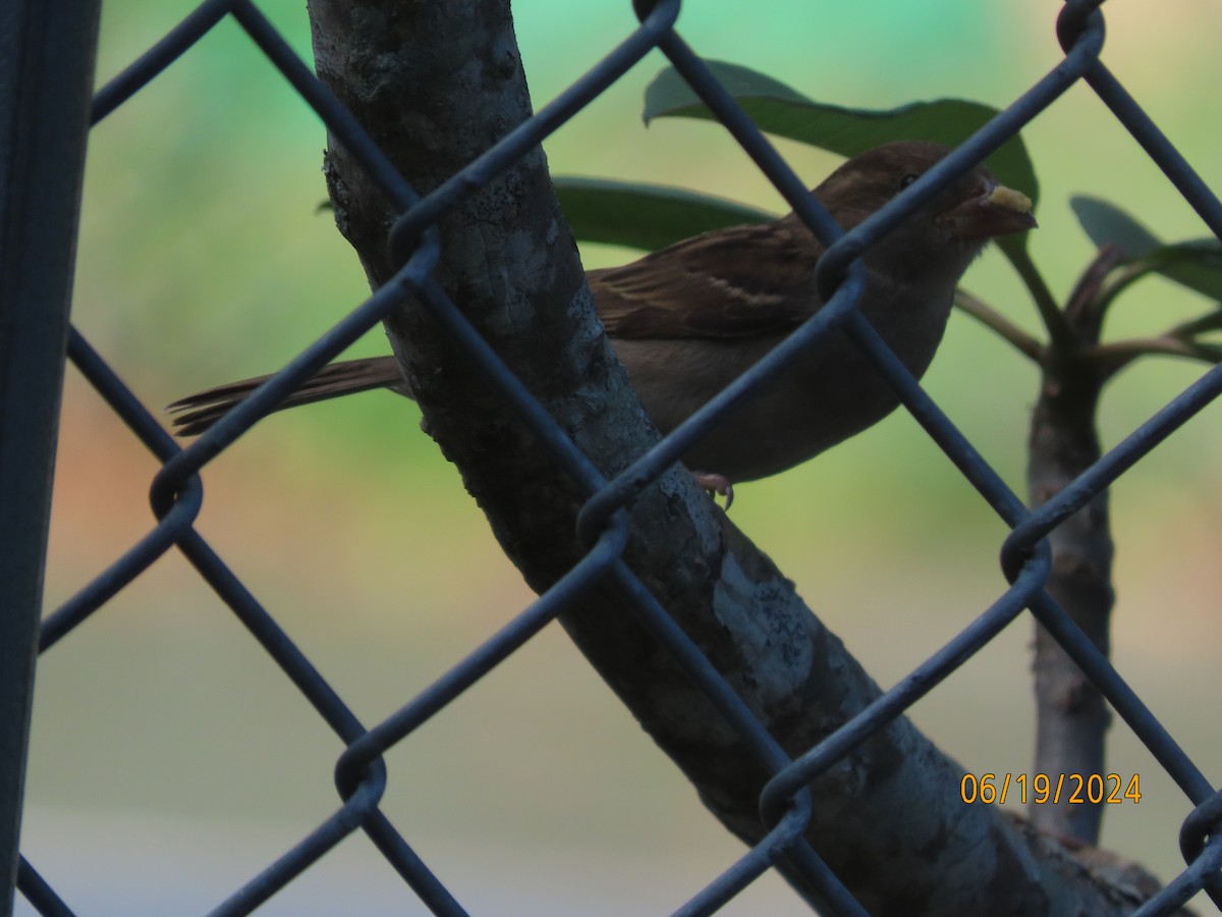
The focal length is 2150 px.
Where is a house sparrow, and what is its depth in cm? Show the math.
Location: (756, 313)
Endpoints: (181, 429), (1031, 227)
Size in pixels = √((1031 - 181)² + (429 - 227)²) = 874 px
True size ≈ 16.2 cm
Distance from the camera = focal length · true size / size in pixels = 2150 · 16.2 / 874 = 39.9 cm
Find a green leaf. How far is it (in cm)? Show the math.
Location: (842, 120)
Endpoints: (648, 87), (1029, 157)
Size in pixels = √((1029 - 648)² + (157 - 87)²) = 387 px
True size ≈ 6.2 cm
Distance from the camera = focal length · true size / size in pixels = 2150 · 6.2 / 387 = 34.4 cm
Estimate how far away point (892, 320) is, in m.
0.41
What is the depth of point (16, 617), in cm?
20.5
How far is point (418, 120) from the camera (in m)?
0.23
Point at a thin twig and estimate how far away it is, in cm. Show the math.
Location: (1040, 294)
Endpoints: (1010, 244), (1068, 347)
Size in pixels = √((1068 - 1010)² + (347 - 244)²) = 118 px
True size ≈ 2.0 cm
Distance from the camera = focal length · true size / size in pixels = 2150 · 2.0 / 118 = 36.4 cm
